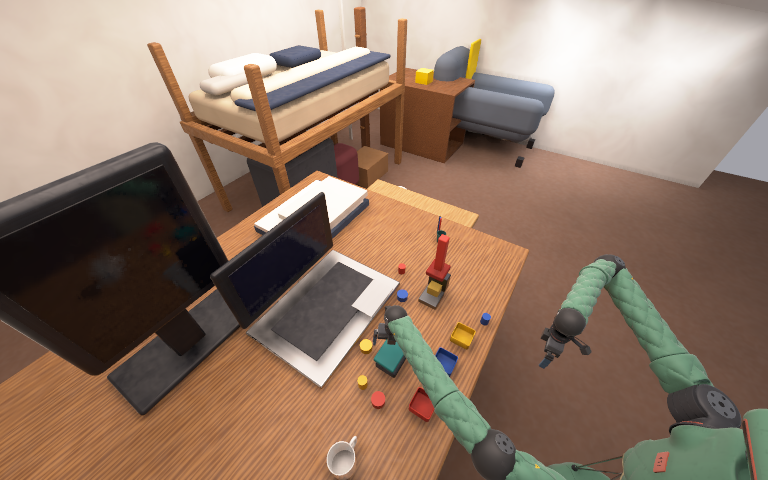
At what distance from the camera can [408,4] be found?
410.1cm

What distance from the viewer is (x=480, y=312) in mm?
1538

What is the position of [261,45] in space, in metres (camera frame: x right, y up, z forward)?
(-1.353, 2.148, 3.386)

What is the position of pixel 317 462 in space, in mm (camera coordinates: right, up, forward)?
(-237, -794, 1094)

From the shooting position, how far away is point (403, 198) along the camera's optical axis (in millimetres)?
2408

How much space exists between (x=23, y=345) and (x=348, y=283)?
2.531 metres

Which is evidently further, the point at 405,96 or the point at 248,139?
the point at 405,96

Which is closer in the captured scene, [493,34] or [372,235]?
[372,235]

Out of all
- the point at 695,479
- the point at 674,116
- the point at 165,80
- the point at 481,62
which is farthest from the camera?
the point at 481,62

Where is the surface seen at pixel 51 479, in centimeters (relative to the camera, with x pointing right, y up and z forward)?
(-115.0, -82.9, 106.1)

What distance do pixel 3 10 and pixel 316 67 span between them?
6.327 ft

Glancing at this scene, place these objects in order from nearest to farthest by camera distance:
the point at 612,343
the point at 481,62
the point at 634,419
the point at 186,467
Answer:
the point at 186,467 < the point at 634,419 < the point at 612,343 < the point at 481,62

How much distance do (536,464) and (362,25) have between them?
12.340 feet

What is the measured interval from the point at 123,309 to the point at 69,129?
7.484ft

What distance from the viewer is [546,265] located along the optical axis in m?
2.739

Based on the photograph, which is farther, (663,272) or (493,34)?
(493,34)

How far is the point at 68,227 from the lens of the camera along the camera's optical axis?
0.828 m

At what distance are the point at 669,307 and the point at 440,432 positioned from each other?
240.7 cm

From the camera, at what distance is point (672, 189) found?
3579 mm

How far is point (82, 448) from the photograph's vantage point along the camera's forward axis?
112.6cm

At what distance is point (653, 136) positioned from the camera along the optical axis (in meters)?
3.541

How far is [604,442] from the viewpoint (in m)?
1.769

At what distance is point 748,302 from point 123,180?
405.2cm
